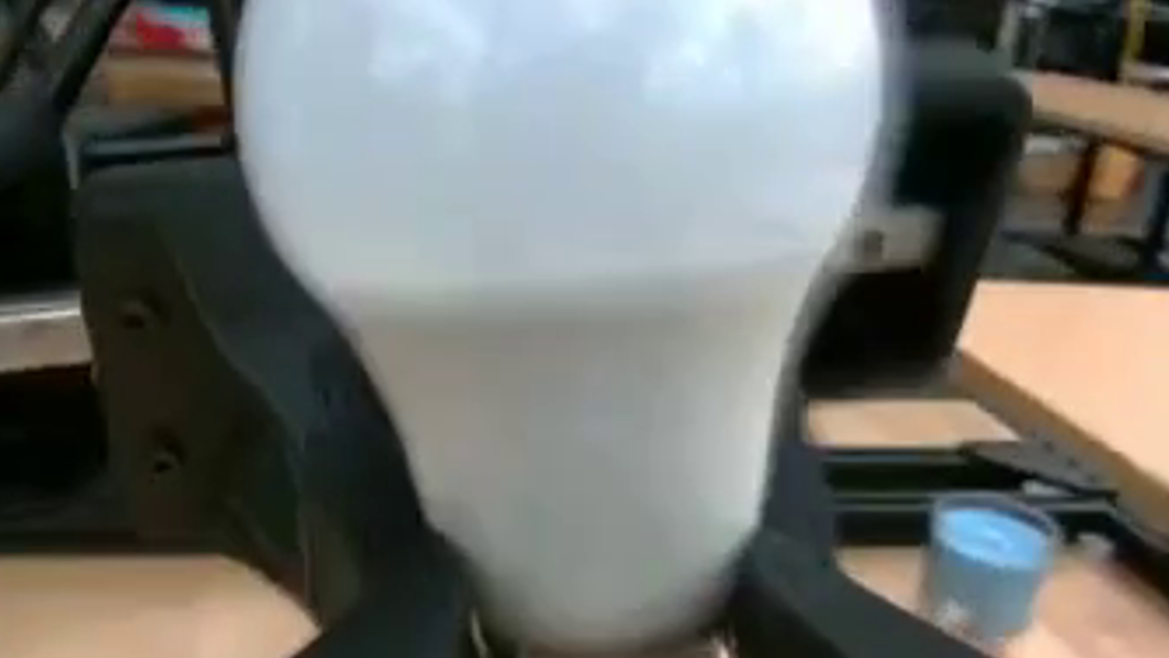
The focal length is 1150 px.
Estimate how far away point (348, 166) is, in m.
0.080
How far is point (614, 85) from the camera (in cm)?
7.5
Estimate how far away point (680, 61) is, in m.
0.075
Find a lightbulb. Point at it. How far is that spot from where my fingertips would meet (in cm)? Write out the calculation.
Where the fingertips would meet: pixel (633, 584), depth ≈ 10.9 cm
Lightbulb: pixel (565, 71), depth ≈ 7.5 cm
Ahead = object depth - fingertip depth = 7.5 - 10.9 = -3.4 cm
Right of the fingertips ≈ -0.8 cm
Down from the fingertips ≈ -4.0 cm
Total distance = sqrt(ahead^2 + right^2 + down^2) = sqrt((-3.4)^2 + (-0.8)^2 + (-4.0)^2) = 5.3 cm
